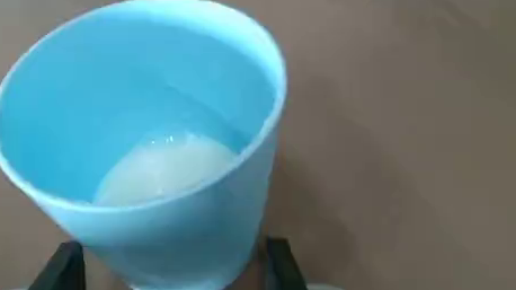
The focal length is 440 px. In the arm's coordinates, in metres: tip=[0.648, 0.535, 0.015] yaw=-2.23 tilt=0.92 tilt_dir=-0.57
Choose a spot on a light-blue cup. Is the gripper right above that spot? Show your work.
Light-blue cup: at (131, 70)
Spot straight below the gripper: (182, 267)
Offset right in the image ≈ -0.010 m
Offset up in the image ≈ 0.043 m
Image right, in the arm's axes = (cos(yaw), sin(yaw)) = (cos(-2.23), sin(-2.23)) = (-0.612, -0.790)
Image up, in the arm's axes = (-sin(yaw), cos(yaw)) = (0.790, -0.612)
Move = offset right · image right + offset up · image up = -0.010 · (-0.612, -0.790) + 0.043 · (0.790, -0.612) = (0.040, -0.018) m
New position = tip + move = (0.648, 0.535) + (0.040, -0.018) = (0.688, 0.517) m
Distance to move = √(0.040² + (-0.018)²) = 0.044 m
Lined up (within 0.02 m)? 0.044 ≥ 0.02, so no
